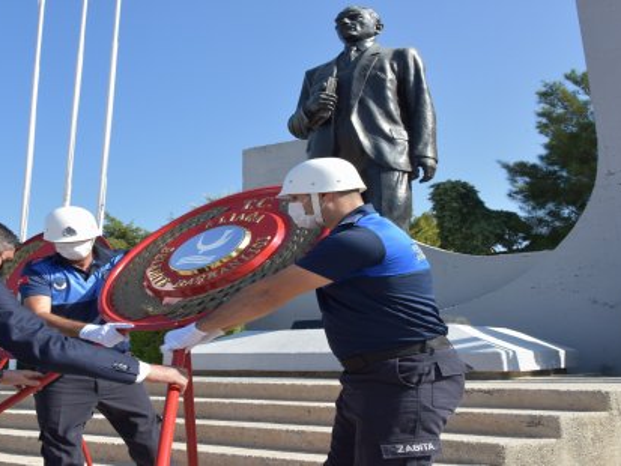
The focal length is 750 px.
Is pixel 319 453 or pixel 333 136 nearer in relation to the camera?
pixel 319 453

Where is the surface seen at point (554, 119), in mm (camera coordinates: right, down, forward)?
(8420, -3933, 26316)

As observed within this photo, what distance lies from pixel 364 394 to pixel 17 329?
1.06 meters

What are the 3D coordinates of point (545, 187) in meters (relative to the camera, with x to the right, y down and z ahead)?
(7.80, -1.53, 25.29)

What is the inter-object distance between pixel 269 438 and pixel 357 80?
8.54 ft

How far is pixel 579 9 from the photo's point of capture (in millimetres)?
8449

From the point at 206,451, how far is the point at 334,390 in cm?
93

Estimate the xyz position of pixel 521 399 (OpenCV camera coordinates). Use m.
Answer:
(1.22, 0.96, 4.40)

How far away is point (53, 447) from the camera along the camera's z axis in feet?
10.8

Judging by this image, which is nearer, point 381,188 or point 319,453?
point 319,453

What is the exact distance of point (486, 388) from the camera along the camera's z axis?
15.1 feet

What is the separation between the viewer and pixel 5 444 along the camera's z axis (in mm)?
5753

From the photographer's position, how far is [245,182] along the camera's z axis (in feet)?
39.1

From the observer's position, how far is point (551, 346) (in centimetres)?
668

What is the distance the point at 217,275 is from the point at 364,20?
3.80 metres

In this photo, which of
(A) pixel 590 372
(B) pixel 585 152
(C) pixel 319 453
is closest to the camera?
(C) pixel 319 453

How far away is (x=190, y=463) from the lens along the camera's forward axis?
7.78 ft

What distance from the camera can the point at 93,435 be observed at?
17.8 feet

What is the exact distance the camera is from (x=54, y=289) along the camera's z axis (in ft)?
11.2

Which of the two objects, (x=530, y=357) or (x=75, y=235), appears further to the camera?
(x=530, y=357)

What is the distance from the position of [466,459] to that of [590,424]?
2.18 ft

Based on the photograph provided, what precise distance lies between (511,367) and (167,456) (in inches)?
155

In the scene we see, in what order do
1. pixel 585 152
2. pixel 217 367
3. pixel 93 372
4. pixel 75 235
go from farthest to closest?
1. pixel 585 152
2. pixel 217 367
3. pixel 75 235
4. pixel 93 372
